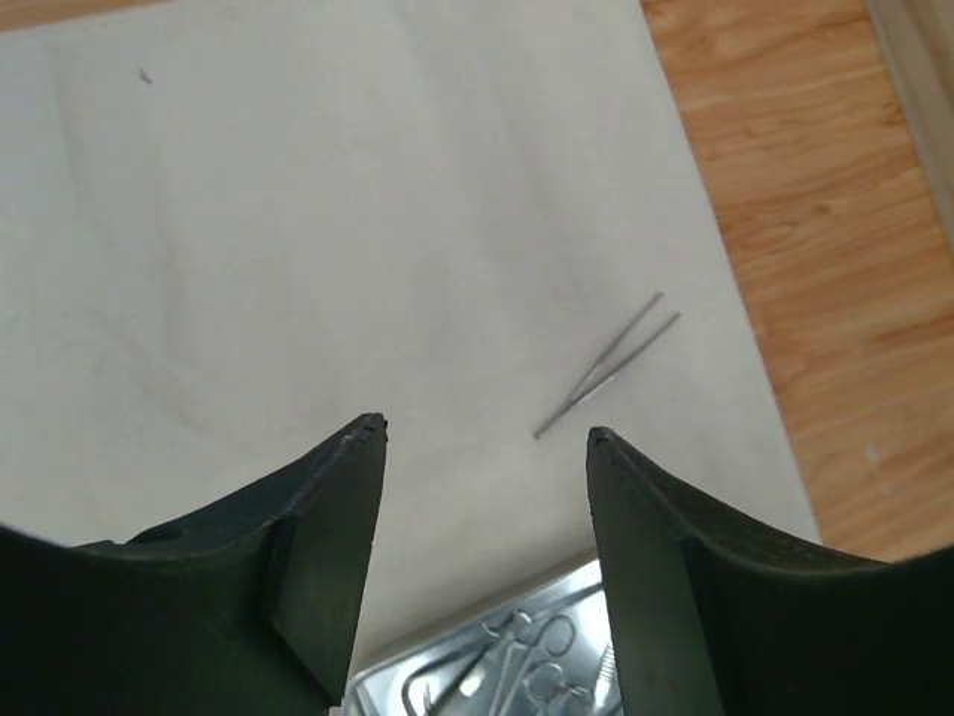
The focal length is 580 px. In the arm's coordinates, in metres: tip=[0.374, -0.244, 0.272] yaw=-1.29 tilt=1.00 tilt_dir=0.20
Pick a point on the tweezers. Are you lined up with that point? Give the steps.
Tweezers: pixel (579, 396)
Going straight down, the gripper lands at: (438, 434)
Error right in the picture ≈ 0.098 m
Error up in the picture ≈ 0.030 m
Picture right, in the arm's axes = (cos(yaw), sin(yaw)) = (cos(-1.29), sin(-1.29)) = (0.277, -0.961)
Picture up, in the arm's axes = (-sin(yaw), cos(yaw)) = (0.961, 0.277)
Move = error right × picture right + error up × picture up = 0.098 × (0.277, -0.961) + 0.030 × (0.961, 0.277) = (0.056, -0.086) m
New position = tip + move = (0.374, -0.244) + (0.056, -0.086) = (0.430, -0.330) m
Length of the move = √(0.056² + (-0.086)²) = 0.103 m
Lined up (within 0.02 m)? 0.103 ≥ 0.02, so no
